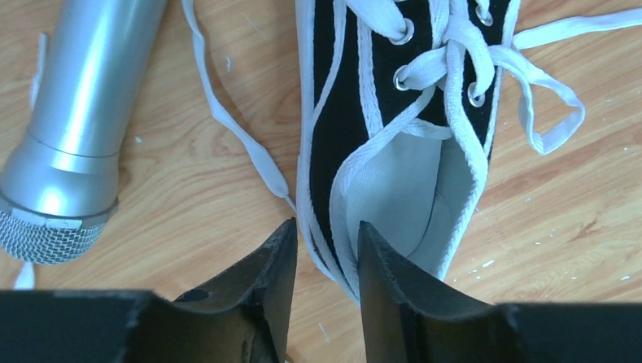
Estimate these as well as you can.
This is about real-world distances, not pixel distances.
1. Distance of the spot at pixel x=593, y=283 relative to the spot at pixel x=253, y=88? A rough figure will do. Say it as you would aloud.
Twelve inches.
2. how far away is the spot at pixel x=195, y=98 from the camera in this shot
A rough figure will do. Say it as you would aloud.
Seven inches.
3. Estimate how far from the lens the spot at pixel x=253, y=88 is. A rough figure will do. Say it as you would aloud.
Seven inches.
4. Let me check the distance from the spot at pixel x=426, y=195 to the spot at pixel x=169, y=255. A rough figure will do. Say it as you would aloud.
Six inches.
5. Between the spot at pixel x=169, y=255 and the spot at pixel x=593, y=283, what's closest to the camera?
The spot at pixel x=169, y=255.
6. which of the spot at pixel x=558, y=233 and the spot at pixel x=554, y=11 does the camera see from farther away
The spot at pixel x=558, y=233.
7. Report the depth value at the spot at pixel x=426, y=195. A rough figure will do. Say it as you would aloud.
Six inches.
8. How long would a straight line from the spot at pixel x=554, y=11 to the spot at pixel x=558, y=233 be? A rough figure will do. Say it as you would aloud.
Six inches.
